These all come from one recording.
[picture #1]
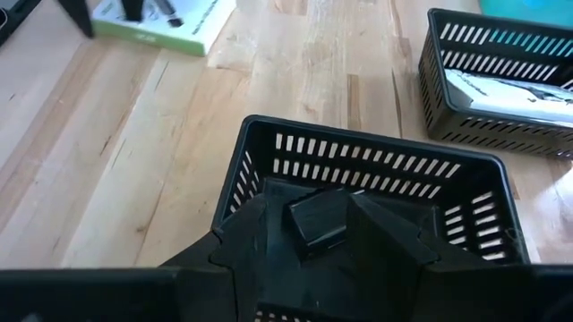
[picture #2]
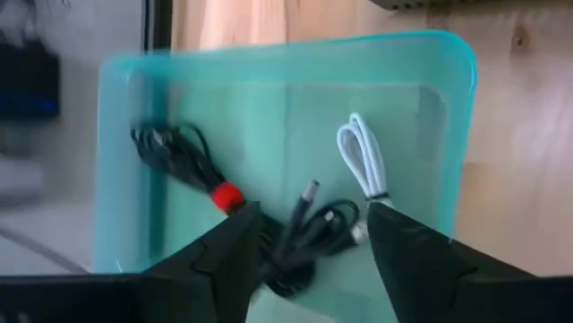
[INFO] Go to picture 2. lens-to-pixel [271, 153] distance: 8.9 in.
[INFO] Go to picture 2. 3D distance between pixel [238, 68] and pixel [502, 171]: 7.6 in.
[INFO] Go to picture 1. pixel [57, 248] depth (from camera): 7.2 in.
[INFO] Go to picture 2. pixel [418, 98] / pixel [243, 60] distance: 5.2 in.
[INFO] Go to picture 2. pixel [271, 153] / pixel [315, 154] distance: 1.5 in.
